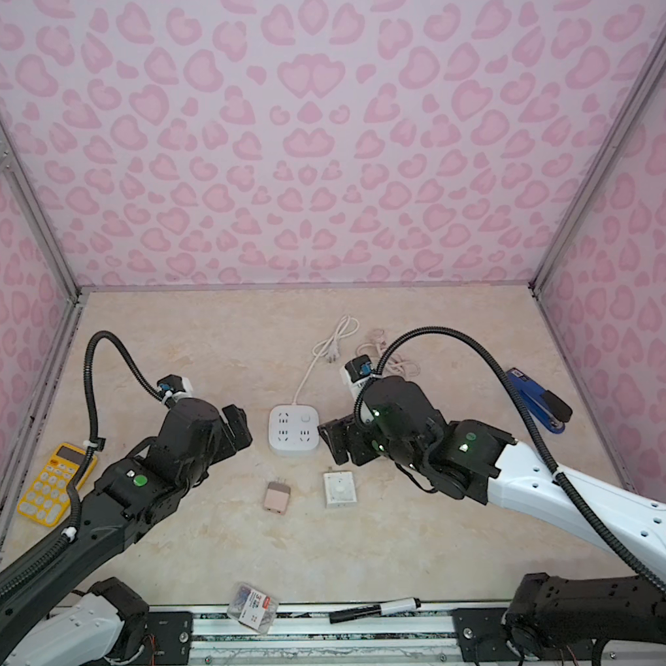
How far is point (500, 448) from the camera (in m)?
0.54
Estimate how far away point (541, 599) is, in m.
0.64
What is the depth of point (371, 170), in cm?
102.7
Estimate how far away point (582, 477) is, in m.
0.49
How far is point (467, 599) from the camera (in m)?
0.80
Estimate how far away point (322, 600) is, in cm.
78.9
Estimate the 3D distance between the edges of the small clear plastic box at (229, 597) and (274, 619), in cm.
7.7
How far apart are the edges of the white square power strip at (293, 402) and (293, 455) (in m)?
0.10
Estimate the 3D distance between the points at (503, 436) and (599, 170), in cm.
74.4
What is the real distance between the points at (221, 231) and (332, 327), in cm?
34.3
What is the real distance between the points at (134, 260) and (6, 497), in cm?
58.2
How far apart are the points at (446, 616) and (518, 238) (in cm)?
83.2
